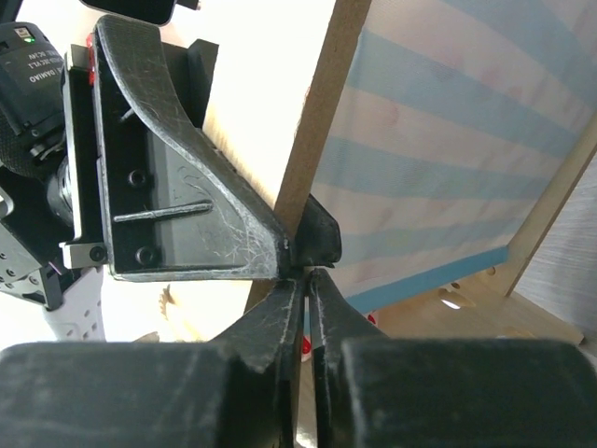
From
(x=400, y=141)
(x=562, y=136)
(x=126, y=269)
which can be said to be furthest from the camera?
(x=562, y=136)

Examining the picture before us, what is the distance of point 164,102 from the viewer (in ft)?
0.47

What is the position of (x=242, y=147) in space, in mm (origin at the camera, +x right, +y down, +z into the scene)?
(-17, -24, 128)

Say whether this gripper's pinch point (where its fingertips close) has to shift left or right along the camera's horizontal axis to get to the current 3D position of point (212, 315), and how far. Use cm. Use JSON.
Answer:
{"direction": "left", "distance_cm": 3.4}

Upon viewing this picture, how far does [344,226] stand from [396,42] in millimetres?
79

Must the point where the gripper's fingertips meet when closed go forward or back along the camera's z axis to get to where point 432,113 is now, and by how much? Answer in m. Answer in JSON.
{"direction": "forward", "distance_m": 0.031}

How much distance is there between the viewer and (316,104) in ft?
0.36

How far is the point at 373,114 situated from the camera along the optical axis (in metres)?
0.16

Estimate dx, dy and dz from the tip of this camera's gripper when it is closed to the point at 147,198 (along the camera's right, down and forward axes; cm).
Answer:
(-6.0, -3.0, 0.8)

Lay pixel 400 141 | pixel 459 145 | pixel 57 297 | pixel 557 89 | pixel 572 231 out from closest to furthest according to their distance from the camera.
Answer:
1. pixel 400 141
2. pixel 459 145
3. pixel 557 89
4. pixel 57 297
5. pixel 572 231

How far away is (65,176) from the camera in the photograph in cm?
22.5

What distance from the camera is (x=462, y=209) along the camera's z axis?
0.848 ft

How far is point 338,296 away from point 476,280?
1.101ft

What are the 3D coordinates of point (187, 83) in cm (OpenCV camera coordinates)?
(-4.4, -5.6, 16.4)

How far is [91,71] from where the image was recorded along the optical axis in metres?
0.16

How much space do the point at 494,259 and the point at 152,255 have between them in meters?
0.33

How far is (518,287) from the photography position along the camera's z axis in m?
0.53

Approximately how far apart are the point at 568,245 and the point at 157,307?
462mm

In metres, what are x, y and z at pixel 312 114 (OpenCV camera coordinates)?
(0.004, -0.030, 0.110)

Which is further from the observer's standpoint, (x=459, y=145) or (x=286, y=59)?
(x=459, y=145)

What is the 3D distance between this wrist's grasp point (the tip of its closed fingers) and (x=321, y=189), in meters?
0.04

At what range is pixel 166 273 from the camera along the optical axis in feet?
0.46

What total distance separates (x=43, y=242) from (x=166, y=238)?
0.14 m

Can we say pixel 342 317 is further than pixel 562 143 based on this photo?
No

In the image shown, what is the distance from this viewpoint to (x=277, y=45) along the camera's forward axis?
0.374ft

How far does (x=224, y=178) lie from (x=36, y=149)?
0.504 feet

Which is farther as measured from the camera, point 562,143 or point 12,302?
point 562,143
